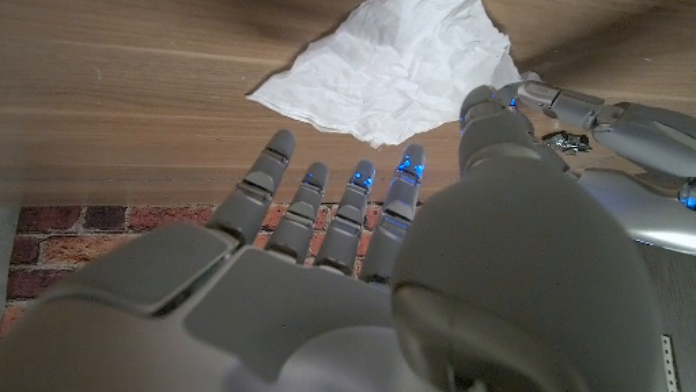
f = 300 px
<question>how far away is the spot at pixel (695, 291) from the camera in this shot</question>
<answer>150.2 cm</answer>
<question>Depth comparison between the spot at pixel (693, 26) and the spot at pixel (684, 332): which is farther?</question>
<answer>the spot at pixel (684, 332)</answer>
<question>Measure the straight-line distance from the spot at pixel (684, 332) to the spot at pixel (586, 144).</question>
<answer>195.9 cm</answer>
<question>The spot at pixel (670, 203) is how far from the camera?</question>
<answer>18.8 cm</answer>
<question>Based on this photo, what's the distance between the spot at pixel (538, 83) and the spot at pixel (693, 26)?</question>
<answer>10.0 cm</answer>
